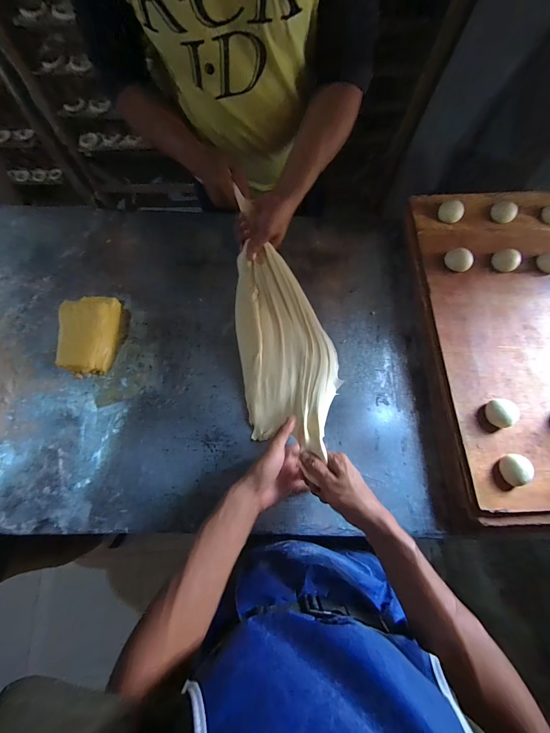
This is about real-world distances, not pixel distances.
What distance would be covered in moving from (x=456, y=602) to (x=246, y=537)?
10.03 inches

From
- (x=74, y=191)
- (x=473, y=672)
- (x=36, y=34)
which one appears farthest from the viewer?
(x=74, y=191)

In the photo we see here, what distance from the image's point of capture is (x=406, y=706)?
0.233 meters

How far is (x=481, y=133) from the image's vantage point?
42.82 inches

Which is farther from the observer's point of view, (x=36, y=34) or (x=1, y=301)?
(x=36, y=34)

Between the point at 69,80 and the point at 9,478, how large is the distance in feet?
5.058

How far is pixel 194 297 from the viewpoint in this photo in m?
0.613

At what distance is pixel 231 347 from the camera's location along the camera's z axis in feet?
1.886

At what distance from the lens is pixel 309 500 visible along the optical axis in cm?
50.5

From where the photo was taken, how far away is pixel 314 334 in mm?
573

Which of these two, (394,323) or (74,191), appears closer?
(394,323)

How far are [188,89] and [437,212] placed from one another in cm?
52.6

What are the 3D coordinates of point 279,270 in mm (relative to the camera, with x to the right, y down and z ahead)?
(9, -183, 585)

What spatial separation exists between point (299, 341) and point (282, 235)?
20.2 cm

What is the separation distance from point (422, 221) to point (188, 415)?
0.587m

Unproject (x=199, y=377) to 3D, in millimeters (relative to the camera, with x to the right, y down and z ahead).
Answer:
(-136, 19, 559)

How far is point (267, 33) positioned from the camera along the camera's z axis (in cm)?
47.1

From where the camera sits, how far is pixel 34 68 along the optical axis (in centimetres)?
116.1

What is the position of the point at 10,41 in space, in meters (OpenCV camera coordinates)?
(-0.933, -1.146, 1.086)

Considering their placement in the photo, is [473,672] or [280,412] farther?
[280,412]

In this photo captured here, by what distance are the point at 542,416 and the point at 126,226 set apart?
0.873 metres

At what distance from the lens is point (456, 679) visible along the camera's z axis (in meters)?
0.312

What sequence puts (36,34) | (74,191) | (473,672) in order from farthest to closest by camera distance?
(74,191)
(36,34)
(473,672)
